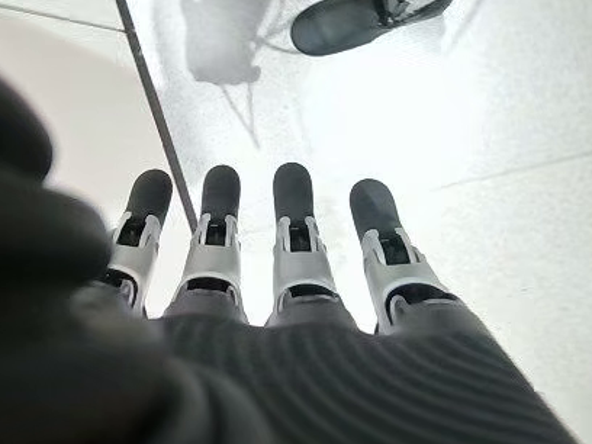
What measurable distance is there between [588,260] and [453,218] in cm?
15.6

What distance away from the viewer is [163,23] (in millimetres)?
509

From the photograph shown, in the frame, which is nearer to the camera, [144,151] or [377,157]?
[144,151]

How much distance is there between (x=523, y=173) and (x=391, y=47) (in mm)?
212

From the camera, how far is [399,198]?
568 millimetres

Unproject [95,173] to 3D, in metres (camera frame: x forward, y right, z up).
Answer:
(0.322, -0.161, 0.038)

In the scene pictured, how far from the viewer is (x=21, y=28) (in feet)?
0.86

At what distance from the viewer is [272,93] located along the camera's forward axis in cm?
53.4

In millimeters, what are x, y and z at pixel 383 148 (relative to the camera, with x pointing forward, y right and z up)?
(551, 106, 91)

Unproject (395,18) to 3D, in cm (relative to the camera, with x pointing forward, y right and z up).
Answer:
(45.1, 10.1, 21.0)

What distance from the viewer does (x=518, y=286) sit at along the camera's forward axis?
0.59 metres

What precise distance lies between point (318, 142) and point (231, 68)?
0.476 ft

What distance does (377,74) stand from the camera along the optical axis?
0.53 metres

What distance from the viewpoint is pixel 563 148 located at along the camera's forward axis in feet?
1.76

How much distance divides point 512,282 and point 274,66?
0.40 meters

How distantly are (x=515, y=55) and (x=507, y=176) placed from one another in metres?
0.14

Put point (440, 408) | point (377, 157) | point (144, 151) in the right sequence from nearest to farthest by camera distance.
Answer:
point (440, 408) < point (144, 151) < point (377, 157)

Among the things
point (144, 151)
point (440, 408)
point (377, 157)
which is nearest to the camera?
point (440, 408)

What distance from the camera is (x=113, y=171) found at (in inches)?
13.76

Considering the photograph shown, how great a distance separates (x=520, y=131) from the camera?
1.759 ft

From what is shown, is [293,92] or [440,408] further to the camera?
[293,92]

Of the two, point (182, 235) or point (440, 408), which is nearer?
point (440, 408)

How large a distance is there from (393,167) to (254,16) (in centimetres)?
25.3
